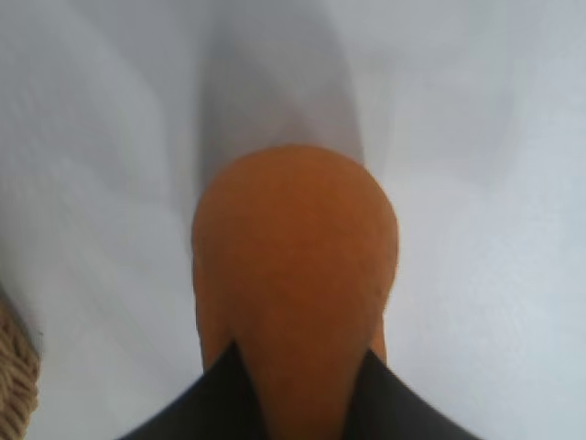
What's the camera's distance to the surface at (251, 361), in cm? About 8.5 centimeters
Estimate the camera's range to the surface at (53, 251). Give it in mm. About 164 millimeters
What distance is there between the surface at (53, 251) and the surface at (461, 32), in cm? About 14.9 centimeters
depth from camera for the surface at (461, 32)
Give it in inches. About 4.3 inches
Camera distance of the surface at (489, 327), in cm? About 15.8 centimeters
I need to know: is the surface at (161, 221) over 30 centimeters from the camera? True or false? False
